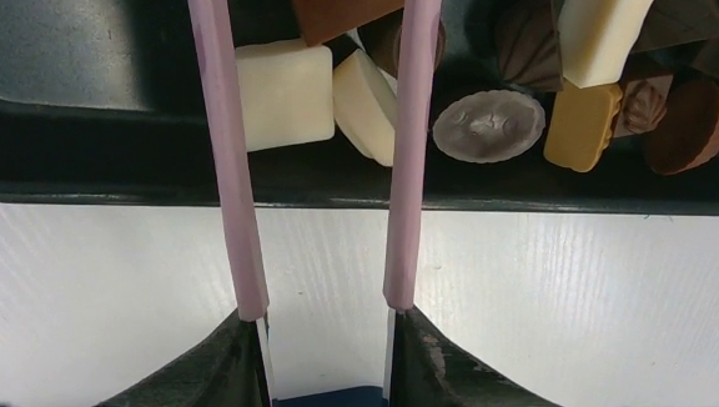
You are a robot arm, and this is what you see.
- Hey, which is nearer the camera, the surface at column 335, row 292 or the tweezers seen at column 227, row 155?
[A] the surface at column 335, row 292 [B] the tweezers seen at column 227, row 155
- B
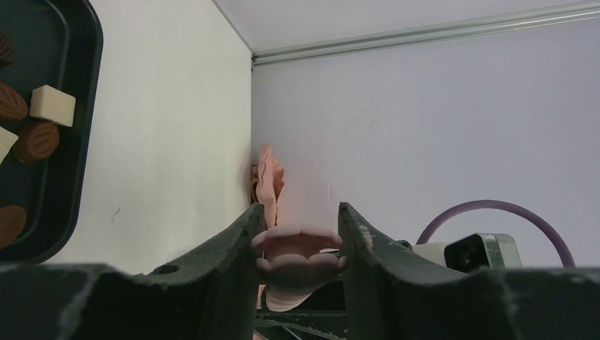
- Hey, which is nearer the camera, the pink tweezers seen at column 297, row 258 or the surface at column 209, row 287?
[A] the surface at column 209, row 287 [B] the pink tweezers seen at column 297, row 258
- A
